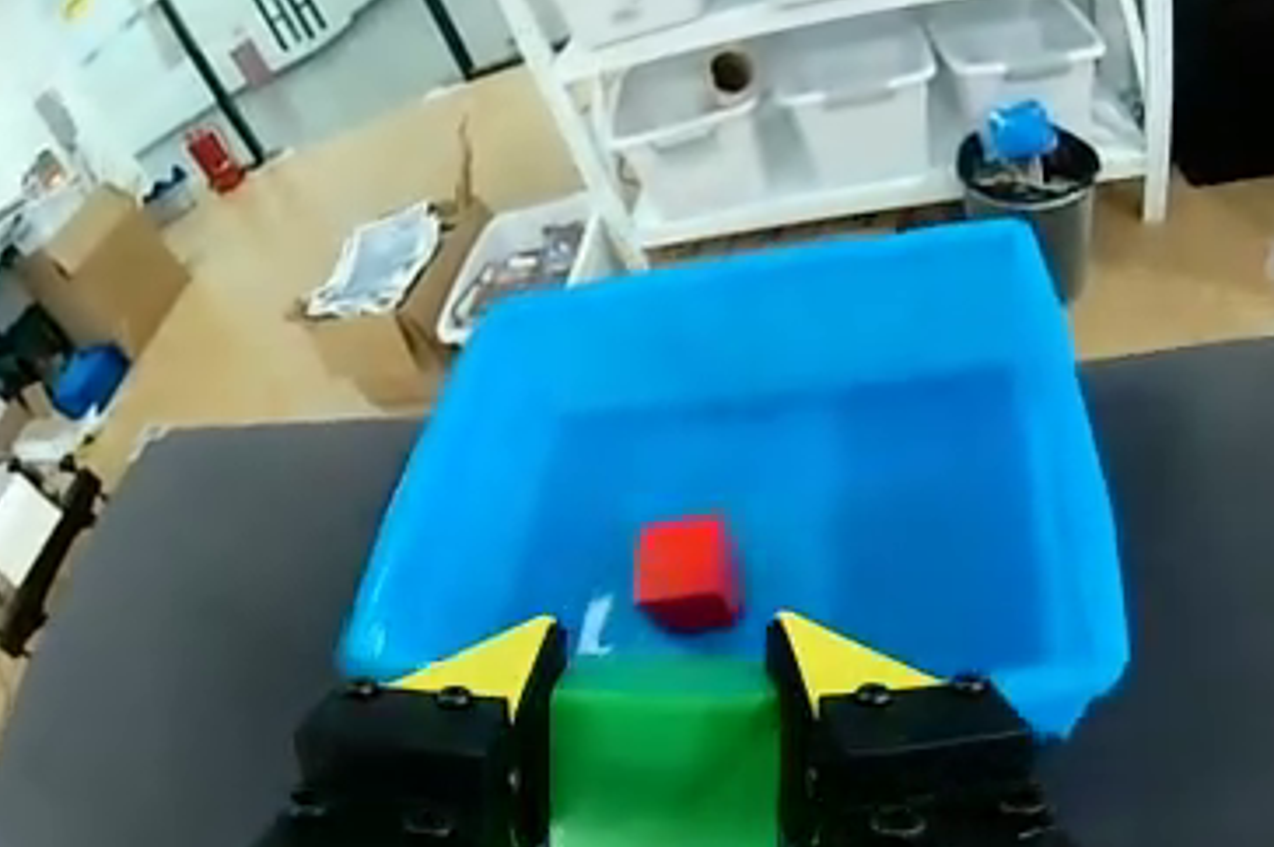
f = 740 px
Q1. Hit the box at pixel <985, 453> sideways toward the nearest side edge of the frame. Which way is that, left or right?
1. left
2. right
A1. 2

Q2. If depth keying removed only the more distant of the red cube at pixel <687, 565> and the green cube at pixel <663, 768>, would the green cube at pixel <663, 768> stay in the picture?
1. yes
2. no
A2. 1

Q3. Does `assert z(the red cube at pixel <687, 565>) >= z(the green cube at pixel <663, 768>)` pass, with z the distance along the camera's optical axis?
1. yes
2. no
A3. 1

